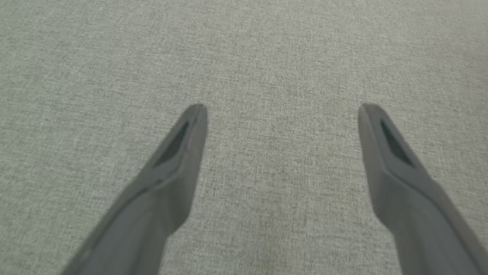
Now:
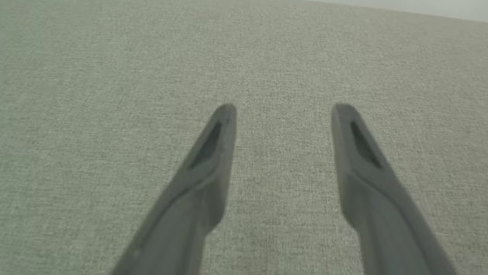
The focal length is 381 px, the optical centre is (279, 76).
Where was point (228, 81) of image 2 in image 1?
[263, 17]
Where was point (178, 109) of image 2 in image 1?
[211, 41]
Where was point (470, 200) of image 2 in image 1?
out of view
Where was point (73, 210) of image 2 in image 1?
[103, 128]
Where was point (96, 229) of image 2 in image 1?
[126, 149]
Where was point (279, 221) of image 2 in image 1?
[311, 161]
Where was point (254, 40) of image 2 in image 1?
out of view
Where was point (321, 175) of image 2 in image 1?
[355, 122]
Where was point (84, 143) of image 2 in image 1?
[114, 63]
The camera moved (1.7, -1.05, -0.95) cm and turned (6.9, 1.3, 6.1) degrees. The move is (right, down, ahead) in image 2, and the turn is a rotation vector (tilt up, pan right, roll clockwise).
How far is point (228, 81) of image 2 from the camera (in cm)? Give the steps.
In image 1: (263, 17)
Lens distortion: small
Corrected for the turn = (263, 17) rotated by (-6.9, -1.3, -6.1) degrees = (251, 66)
Parallax in x = 251 − 228 = 23 px
Pixels from centre = 251 − 279 = -28 px
Depth = (focal length × move right − pixels from centre × move ahead) ÷ parallax = (381 × 1.7 − (-28) × (-0.95)) ÷ 23 = (647.7 − 26.6) ÷ 23 = 621.1 ÷ 23 = 27.0 cm
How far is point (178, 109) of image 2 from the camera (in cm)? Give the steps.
In image 1: (211, 41)
Lens distortion: small
Corrected for the turn = (211, 41) rotated by (-6.9, -1.3, -6.1) degrees = (201, 95)
Parallax in x = 201 − 178 = 23 px
Pixels from centre = 201 − 279 = -78 px
Depth = (focal length × move right − pixels from centre × move ahead) ÷ parallax = (381 × 1.7 − (-78) × (-0.95)) ÷ 23 = (647.7 − 74.1) ÷ 23 = 573.6 ÷ 23 = 24.9 cm
